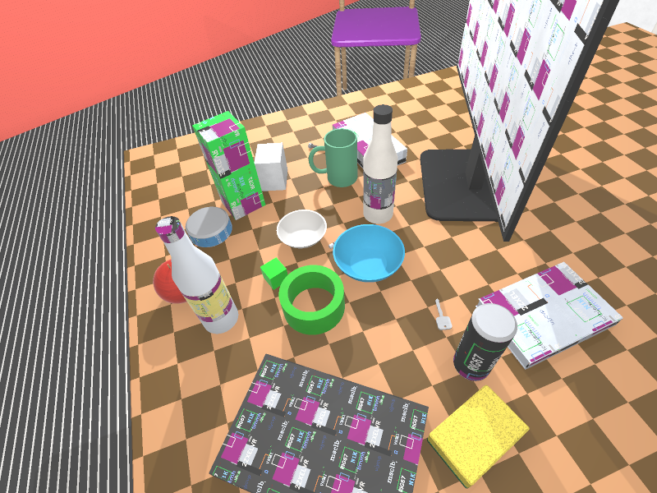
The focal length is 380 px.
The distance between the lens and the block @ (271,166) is 794 mm.
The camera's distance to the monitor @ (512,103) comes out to 532 mm.
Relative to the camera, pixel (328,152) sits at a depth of 782 mm.
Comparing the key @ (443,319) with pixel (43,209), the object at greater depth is pixel (43,209).
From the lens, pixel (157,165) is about 932 mm away.
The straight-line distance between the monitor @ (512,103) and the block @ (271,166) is 456 mm.
